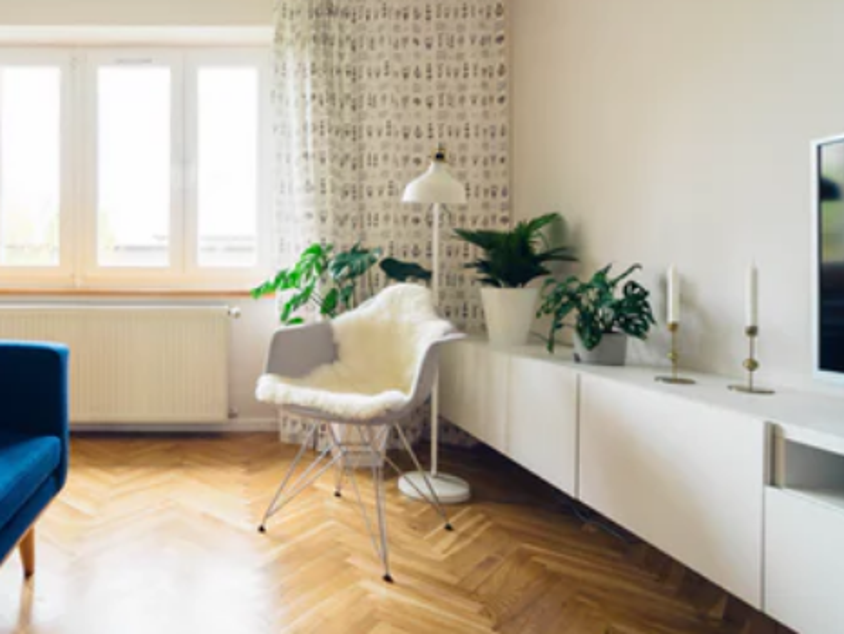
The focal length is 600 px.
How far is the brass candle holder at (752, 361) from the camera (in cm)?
156.9
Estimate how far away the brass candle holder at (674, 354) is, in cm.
177.4
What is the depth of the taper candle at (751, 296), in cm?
156.2
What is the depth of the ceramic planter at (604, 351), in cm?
207.4
